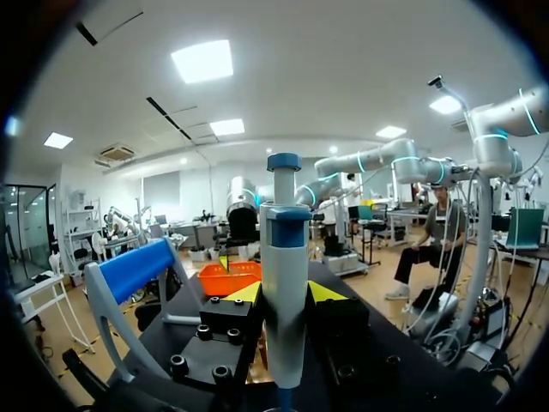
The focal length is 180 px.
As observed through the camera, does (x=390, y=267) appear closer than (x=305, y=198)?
No

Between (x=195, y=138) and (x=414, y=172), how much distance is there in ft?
12.700

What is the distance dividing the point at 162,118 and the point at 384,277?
4036mm

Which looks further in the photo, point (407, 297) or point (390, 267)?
point (390, 267)

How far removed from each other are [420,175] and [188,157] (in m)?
4.783

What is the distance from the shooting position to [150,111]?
1.769 m

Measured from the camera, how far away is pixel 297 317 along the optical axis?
0.085 meters

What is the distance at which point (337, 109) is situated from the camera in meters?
2.706

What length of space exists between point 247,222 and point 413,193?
290.58 inches

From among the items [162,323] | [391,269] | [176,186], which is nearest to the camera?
[162,323]

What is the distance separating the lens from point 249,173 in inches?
214.26

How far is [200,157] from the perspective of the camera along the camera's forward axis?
426.8cm

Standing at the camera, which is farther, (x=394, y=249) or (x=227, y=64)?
(x=394, y=249)

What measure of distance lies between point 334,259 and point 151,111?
132.14 inches

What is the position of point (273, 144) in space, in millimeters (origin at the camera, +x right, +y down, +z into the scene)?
(-242, -1712, 4198)

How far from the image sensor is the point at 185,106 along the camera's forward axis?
2.017m

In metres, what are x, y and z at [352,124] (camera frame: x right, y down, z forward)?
(1.456, -1.925, 3.315)

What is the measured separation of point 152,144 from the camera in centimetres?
290.2

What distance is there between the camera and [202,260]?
144.25 inches

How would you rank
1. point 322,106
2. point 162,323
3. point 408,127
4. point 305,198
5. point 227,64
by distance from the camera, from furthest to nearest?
1. point 408,127
2. point 322,106
3. point 227,64
4. point 305,198
5. point 162,323

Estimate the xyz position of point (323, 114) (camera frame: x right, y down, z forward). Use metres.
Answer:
(0.743, -1.839, 2.916)

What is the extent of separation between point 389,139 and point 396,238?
2745mm

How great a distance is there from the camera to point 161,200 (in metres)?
5.159
